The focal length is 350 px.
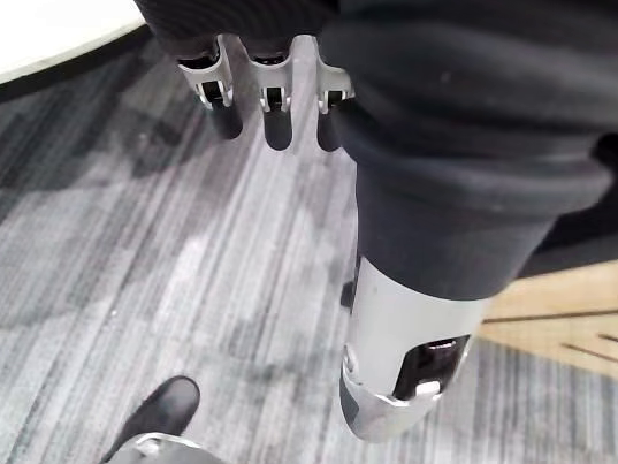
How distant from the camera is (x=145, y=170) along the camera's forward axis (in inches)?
26.42

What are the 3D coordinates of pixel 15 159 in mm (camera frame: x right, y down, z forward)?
(-517, -128, 621)

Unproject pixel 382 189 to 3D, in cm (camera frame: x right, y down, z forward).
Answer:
(1.5, -0.9, 7.1)

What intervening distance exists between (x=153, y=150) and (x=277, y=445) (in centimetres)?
58.2

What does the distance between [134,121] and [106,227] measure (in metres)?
0.223

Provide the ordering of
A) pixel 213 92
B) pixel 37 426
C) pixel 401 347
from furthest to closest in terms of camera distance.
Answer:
pixel 37 426 → pixel 213 92 → pixel 401 347

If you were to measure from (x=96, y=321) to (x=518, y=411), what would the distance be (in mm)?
818

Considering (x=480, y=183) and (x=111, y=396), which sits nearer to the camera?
(x=480, y=183)

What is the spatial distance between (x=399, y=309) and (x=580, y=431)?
936 mm

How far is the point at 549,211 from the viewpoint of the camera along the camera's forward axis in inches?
2.53

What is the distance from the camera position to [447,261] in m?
0.076

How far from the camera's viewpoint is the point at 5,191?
602 mm

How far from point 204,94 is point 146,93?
676mm

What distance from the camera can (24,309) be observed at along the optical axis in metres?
0.556

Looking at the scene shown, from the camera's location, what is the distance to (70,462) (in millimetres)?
509

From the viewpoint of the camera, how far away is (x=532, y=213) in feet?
0.211

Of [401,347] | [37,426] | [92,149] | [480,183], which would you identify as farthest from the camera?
[92,149]

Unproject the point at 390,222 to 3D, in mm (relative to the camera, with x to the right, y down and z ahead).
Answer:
(18, -2, 76)

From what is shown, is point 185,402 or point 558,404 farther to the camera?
point 558,404

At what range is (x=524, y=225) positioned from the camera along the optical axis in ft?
0.221

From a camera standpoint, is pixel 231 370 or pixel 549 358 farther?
pixel 549 358

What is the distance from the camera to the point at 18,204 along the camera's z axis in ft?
1.973
